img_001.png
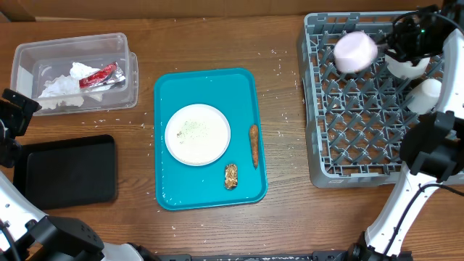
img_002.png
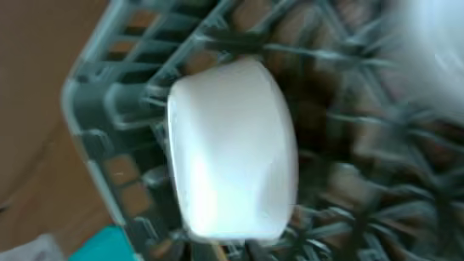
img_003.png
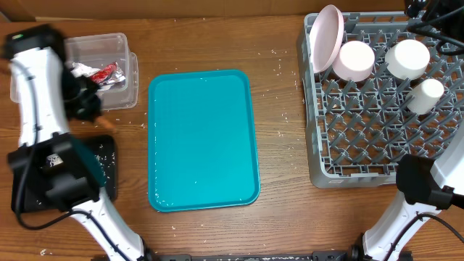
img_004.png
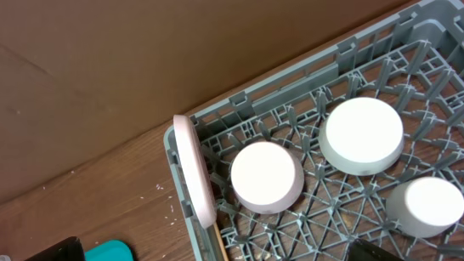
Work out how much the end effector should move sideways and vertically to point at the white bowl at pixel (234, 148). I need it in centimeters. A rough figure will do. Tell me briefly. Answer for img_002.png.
1 cm right and 1 cm up.
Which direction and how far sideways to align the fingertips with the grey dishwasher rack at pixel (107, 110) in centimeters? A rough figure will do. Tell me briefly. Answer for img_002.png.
11 cm left, roughly.
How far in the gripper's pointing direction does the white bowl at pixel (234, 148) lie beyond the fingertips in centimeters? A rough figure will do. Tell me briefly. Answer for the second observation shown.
Approx. 7 cm.
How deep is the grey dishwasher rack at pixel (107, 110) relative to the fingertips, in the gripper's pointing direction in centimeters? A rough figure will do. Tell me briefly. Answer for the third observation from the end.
20 cm in the pointing direction.
